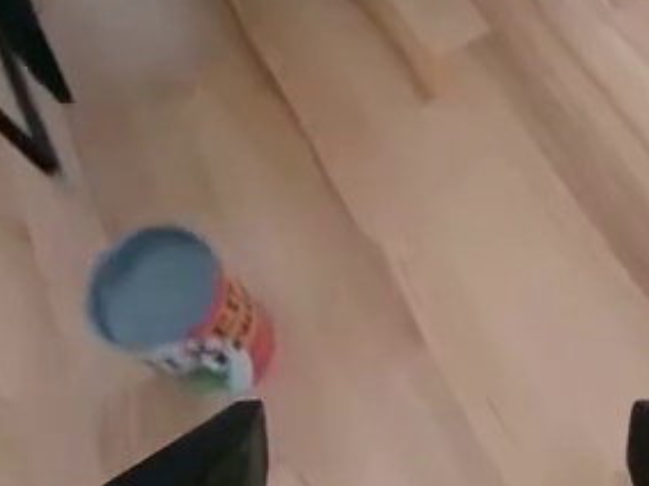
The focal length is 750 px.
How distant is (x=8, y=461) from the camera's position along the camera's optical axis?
16.42 inches

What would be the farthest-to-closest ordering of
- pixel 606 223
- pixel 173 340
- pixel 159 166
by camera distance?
pixel 159 166, pixel 606 223, pixel 173 340

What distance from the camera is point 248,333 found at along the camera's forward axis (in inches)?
14.62

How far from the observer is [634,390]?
34.7 centimetres

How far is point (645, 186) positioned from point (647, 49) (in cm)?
9.6

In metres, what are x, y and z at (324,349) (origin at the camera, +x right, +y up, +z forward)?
(0.001, -0.058, 0.400)

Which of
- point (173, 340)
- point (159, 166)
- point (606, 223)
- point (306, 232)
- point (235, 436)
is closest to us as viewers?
point (235, 436)

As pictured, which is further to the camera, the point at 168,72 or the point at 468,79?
the point at 168,72

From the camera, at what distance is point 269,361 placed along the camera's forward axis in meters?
0.401

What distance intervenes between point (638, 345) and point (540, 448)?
7.2 cm

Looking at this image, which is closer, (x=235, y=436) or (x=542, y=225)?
(x=235, y=436)

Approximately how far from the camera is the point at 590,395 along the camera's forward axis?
1.153ft

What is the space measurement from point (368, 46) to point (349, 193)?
110 millimetres

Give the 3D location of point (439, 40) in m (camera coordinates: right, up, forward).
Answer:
(0.074, 0.128, 0.480)

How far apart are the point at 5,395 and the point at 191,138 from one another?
0.190m

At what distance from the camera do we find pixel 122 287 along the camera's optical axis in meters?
0.358

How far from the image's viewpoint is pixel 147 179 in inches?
19.11

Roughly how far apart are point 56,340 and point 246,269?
12.0cm

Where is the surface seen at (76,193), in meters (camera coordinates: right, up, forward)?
(-0.157, 0.030, 0.495)

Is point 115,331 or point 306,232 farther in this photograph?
point 306,232

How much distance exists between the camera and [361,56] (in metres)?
0.490

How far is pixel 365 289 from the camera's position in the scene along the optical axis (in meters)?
0.410

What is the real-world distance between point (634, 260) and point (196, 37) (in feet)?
1.079
